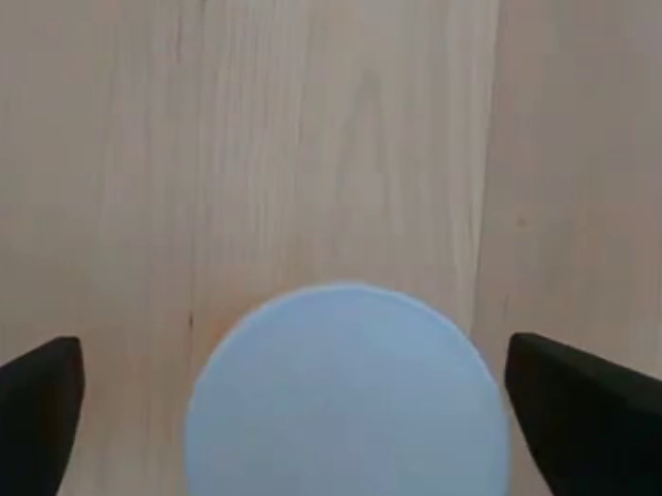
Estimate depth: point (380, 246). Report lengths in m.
Relative to the camera, point (380, 246) sits at a depth of 0.153m.
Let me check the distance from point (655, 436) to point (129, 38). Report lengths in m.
The actual distance between point (655, 436) and point (129, 38) is close to 0.132m.
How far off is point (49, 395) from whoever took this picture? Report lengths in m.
Looking through the camera, point (49, 395) is about 0.089m away.
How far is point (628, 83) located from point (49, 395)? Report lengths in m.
Measured point to point, point (628, 83) and point (49, 395) are 0.157m apart.
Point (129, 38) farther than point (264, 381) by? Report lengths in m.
The depth of point (129, 38) exceeds that of point (264, 381) by 0.065m.
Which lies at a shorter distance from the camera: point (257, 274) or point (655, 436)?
Of point (257, 274) and point (655, 436), the lower depth value goes to point (655, 436).
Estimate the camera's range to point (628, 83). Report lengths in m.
From where the picture was taken, point (628, 83) is about 0.169m away.
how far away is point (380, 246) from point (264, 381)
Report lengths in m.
The 3D distance between point (264, 381) and point (380, 246) comes to 0.079m.
